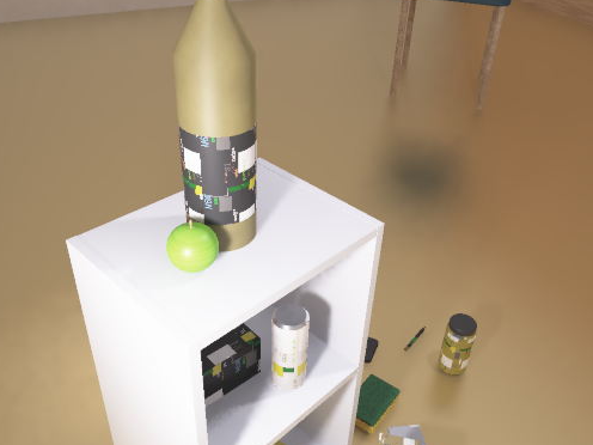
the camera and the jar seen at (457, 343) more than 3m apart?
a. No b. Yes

a

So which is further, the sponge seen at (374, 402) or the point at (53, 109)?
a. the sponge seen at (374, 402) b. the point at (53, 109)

b

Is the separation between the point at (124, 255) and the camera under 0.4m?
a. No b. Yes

a

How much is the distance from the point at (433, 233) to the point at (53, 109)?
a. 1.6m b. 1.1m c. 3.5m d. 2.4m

a

